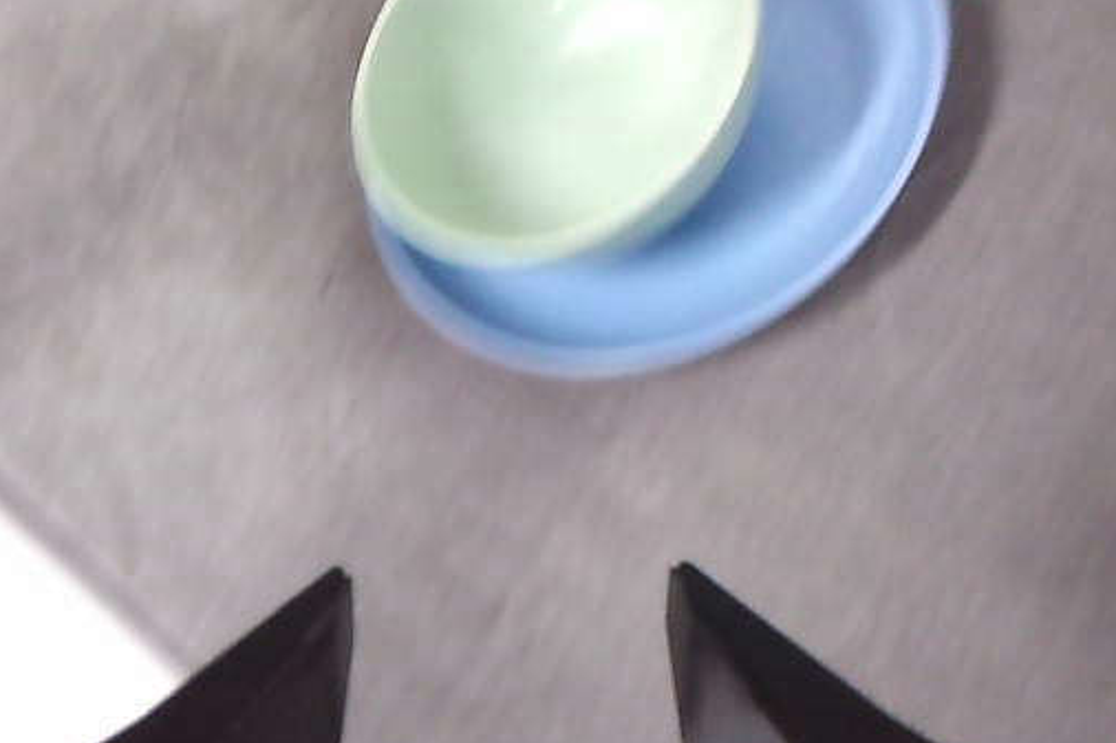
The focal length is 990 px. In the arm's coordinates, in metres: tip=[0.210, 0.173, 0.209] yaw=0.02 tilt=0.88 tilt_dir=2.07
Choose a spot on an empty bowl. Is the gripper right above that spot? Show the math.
Empty bowl: pixel (559, 58)
Going straight down, the gripper lands at: (834, 694)
Error right in the image ≈ -0.068 m
Error up in the image ≈ 0.223 m
Image right, in the arm's axes = (cos(yaw), sin(yaw)) = (cos(0.02), sin(0.02)) = (1.000, 0.020)
Image up, in the arm's axes = (-sin(yaw), cos(yaw)) = (-0.020, 1.000)
Move = error right × image right + error up × image up = -0.068 × (1.000, 0.020) + 0.223 × (-0.020, 1.000) = (-0.072, 0.222) m
New position = tip + move = (0.210, 0.173) + (-0.072, 0.222) = (0.138, 0.395) m
Distance to move = √((-0.072)² + 0.222²) = 0.233 m
Lined up (within 0.02 m)? 0.233 ≥ 0.02, so no
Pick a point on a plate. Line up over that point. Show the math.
Plate: pixel (839, 122)
Going straight down, the gripper lands at: (834, 694)
Error right in the image ≈ 0.024 m
Error up in the image ≈ 0.172 m
Image right, in the arm's axes = (cos(yaw), sin(yaw)) = (cos(0.02), sin(0.02)) = (1.000, 0.020)
Image up, in the arm's axes = (-sin(yaw), cos(yaw)) = (-0.020, 1.000)
Move = error right × image right + error up × image up = 0.024 × (1.000, 0.020) + 0.172 × (-0.020, 1.000) = (0.021, 0.172) m
New position = tip + move = (0.210, 0.173) + (0.021, 0.172) = (0.231, 0.345) m
Distance to move = √(0.021² + 0.172²) = 0.173 m
Lined up already (within 0.02 m)? 0.173 ≥ 0.02, so no
